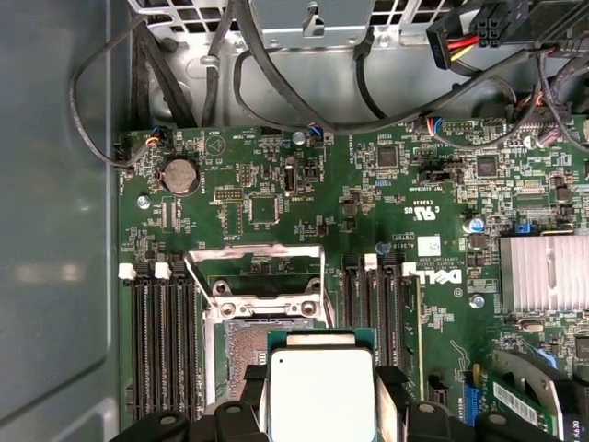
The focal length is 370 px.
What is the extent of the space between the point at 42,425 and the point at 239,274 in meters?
0.113

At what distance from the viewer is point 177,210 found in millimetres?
219

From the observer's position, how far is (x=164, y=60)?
0.229 meters

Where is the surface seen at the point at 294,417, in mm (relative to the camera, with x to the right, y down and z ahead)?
(0, 68, 129)

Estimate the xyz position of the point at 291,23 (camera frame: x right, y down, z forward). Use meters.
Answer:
(-0.001, -0.077, 0.137)

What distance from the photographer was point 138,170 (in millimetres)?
221

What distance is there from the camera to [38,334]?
0.512ft

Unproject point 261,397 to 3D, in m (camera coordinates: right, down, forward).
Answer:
(-0.011, 0.058, 0.122)

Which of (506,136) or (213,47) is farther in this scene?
(213,47)

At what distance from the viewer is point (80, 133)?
0.620ft

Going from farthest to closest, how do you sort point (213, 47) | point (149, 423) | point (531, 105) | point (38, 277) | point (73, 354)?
point (213, 47) → point (531, 105) → point (73, 354) → point (38, 277) → point (149, 423)

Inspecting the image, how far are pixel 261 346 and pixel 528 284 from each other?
0.154 m

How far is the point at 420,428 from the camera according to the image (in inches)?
3.65

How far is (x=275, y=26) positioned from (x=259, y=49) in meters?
0.016

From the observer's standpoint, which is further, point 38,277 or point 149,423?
point 38,277

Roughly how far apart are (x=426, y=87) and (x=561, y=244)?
122 mm

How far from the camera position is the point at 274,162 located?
8.58 inches

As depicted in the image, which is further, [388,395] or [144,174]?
[144,174]

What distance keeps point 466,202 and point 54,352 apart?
0.228 metres

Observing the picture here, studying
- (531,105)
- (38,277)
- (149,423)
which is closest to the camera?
(149,423)

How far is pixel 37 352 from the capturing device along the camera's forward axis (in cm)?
15.5

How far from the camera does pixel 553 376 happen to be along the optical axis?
0.483ft

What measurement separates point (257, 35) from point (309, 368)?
0.133m
